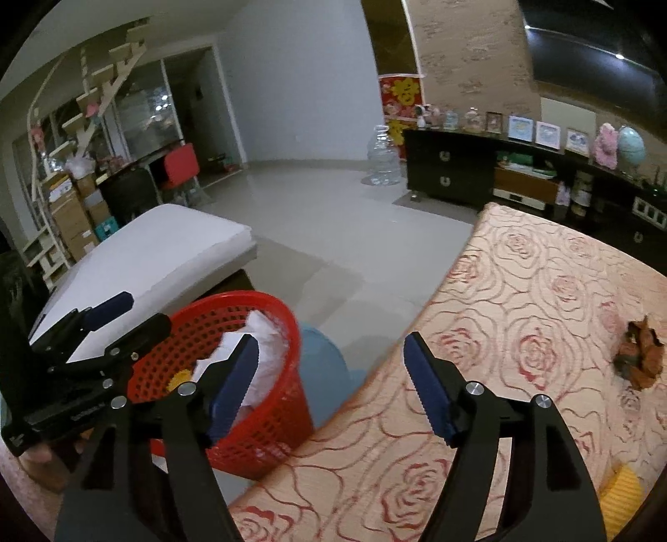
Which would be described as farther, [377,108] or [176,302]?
[377,108]

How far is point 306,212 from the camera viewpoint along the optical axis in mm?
1609

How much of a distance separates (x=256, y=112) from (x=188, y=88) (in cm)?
210.4

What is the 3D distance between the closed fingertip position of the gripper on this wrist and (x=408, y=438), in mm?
134

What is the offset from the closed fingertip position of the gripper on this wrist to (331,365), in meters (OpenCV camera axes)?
(-0.002, 0.107, 0.260)

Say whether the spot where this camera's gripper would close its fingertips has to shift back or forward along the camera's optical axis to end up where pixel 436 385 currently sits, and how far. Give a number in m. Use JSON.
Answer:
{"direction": "back", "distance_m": 0.051}

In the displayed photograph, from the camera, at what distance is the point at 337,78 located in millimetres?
1672

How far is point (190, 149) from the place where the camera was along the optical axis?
6.333ft

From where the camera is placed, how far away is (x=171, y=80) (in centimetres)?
270.4

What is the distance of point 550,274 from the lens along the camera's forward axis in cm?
28.6

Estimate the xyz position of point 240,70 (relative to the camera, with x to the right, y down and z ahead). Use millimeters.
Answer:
(-1123, -2513, 2278)

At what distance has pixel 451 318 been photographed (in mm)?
275

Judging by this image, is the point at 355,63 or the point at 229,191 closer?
the point at 355,63

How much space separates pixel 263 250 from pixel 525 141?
1.442 m

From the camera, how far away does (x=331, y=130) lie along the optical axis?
6.837 feet

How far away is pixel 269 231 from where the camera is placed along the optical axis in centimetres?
149.6

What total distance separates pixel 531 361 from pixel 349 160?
2253 millimetres

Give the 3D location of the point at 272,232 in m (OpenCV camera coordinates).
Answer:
(-0.347, -0.251, 1.476)

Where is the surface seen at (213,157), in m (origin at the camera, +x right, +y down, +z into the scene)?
(-1.977, -1.967, 3.675)

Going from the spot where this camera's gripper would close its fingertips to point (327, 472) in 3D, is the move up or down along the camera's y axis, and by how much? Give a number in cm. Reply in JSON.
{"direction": "down", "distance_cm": 13.0}

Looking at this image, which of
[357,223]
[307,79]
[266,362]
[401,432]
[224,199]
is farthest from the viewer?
[224,199]

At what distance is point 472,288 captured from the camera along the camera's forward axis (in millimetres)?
305

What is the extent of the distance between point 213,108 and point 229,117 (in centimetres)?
51.2

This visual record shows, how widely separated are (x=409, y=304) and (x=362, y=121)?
1643mm

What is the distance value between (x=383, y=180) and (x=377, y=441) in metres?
1.788

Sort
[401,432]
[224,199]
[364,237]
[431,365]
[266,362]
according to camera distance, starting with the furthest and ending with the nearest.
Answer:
[224,199] → [364,237] → [266,362] → [401,432] → [431,365]

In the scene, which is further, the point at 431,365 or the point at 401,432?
the point at 401,432
